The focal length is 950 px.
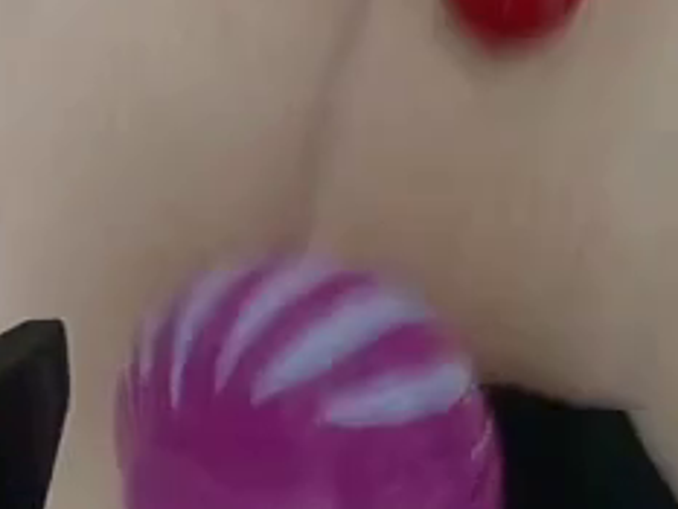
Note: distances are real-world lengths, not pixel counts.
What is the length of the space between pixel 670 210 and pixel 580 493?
4.6 centimetres

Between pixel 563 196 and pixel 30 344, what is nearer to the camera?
pixel 30 344

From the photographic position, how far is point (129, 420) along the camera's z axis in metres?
0.123

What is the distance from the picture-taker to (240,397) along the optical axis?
11.3cm

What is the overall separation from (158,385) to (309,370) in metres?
0.021

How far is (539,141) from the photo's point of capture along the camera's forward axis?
150 millimetres

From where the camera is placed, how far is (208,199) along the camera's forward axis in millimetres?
154

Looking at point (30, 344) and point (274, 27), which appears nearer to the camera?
point (30, 344)

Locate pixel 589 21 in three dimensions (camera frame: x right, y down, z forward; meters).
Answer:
(0.039, -0.037, 0.148)

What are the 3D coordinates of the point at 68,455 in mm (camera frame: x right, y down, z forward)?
(-45, 33, 159)

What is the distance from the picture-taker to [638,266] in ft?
0.492

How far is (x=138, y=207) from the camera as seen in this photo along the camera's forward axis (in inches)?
6.10

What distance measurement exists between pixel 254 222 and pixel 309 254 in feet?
0.034

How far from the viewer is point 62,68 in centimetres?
15.4

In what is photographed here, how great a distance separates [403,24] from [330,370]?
6.4cm

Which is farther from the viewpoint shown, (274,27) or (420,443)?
(274,27)

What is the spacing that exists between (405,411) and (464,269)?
44mm

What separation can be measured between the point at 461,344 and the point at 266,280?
0.142ft

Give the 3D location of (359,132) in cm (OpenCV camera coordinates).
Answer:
(0.3, -2.0, 15.2)

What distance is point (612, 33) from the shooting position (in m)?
0.148

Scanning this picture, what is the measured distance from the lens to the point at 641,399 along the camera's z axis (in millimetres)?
151
